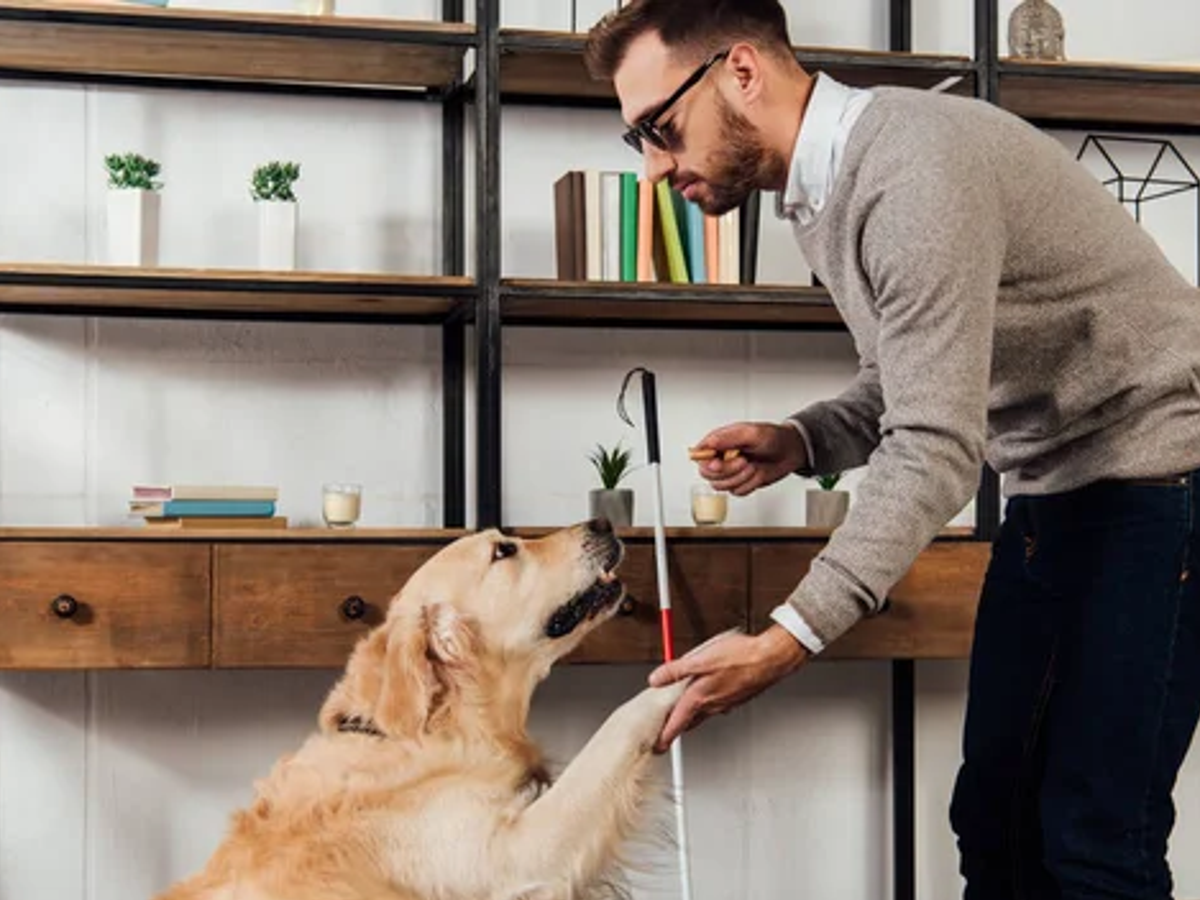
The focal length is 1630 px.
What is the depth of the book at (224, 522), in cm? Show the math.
Edge pixels: (145, 522), (288, 522)
Actual size ≈ 25.4 cm
Size in pixels = 288 - 145 = 143 px
Depth = focal length * actual size / size in pixels = 1630 * 25.4 / 143 = 289.5 cm
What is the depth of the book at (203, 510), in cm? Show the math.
Edge pixels: (130, 509), (277, 509)
Actual size ≈ 26.4 cm
Size in pixels = 277 - 130 = 147 px
Depth = focal length * actual size / size in pixels = 1630 * 26.4 / 147 = 292.7 cm
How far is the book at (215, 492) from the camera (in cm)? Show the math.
Edge pixels: (132, 492), (278, 492)
Actual size ≈ 26.4 cm
Size in pixels = 278 - 132 = 146 px
Depth = focal length * actual size / size in pixels = 1630 * 26.4 / 146 = 294.7 cm
